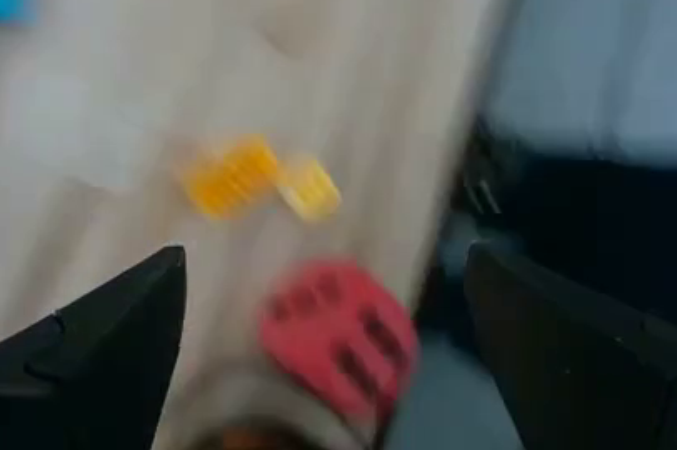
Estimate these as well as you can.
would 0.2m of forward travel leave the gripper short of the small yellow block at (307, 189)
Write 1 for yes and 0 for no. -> 1
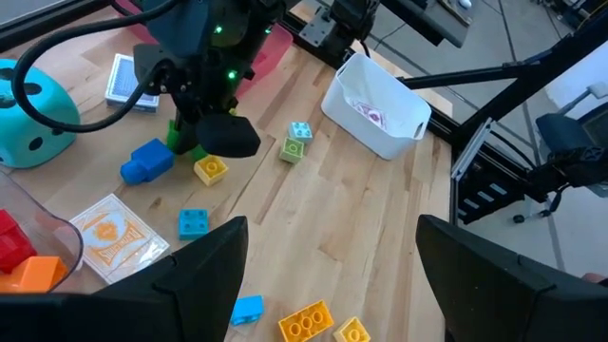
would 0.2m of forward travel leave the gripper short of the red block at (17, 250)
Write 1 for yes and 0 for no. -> 0
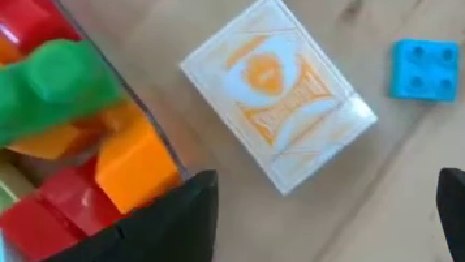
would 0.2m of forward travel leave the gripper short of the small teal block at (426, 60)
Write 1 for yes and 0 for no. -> 0
